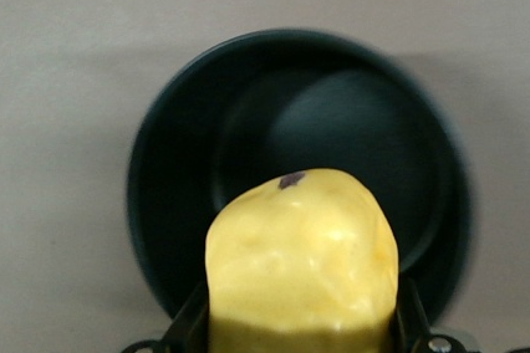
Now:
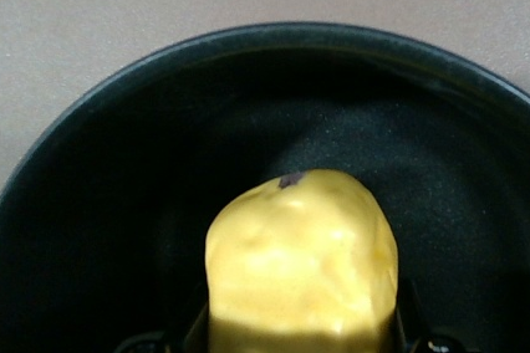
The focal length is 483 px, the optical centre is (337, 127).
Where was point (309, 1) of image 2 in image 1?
[302, 6]
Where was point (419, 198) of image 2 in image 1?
[370, 128]
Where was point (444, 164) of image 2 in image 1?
[384, 107]
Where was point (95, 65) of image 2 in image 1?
[168, 48]
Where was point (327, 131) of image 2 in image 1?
[314, 87]
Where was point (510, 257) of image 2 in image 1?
[425, 163]
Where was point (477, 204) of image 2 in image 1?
[404, 131]
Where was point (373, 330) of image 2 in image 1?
moved
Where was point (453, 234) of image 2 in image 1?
[390, 149]
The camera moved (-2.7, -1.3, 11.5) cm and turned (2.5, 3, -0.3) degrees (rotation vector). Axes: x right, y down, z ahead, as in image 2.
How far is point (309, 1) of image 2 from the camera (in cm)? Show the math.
Same point in image 1: (302, 6)
Lens distortion: small
With the camera's turn undone = (302, 6) rotated by (-2.5, -3, 0.3) degrees = (278, 27)
Parallax in x = 278 − 309 = -31 px
Pixels from centre = 278 − 337 = -59 px
Depth = (focal length × move right − pixels from centre × move ahead) ÷ parallax = (483 × (-2.7) − (-59) × 11.5) ÷ (-31) = (-1304.1 − (-678.5)) ÷ (-31) = -625.6 ÷ (-31) = 20.2 cm
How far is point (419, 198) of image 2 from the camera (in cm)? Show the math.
Same point in image 1: (370, 128)
Lens distortion: small
With the camera's turn undone = (370, 128) rotated by (-2.5, -3, 0.3) degrees = (345, 149)
Parallax in x = 345 − 419 = -74 px
Pixels from centre = 345 − 337 = 8 px
Depth = (focal length × move right − pixels from centre × move ahead) ÷ parallax = (483 × (-2.7) − 8 × 11.5) ÷ (-74) = (-1304.1 − 92) ÷ (-74) = -1396.1 ÷ (-74) = 18.9 cm
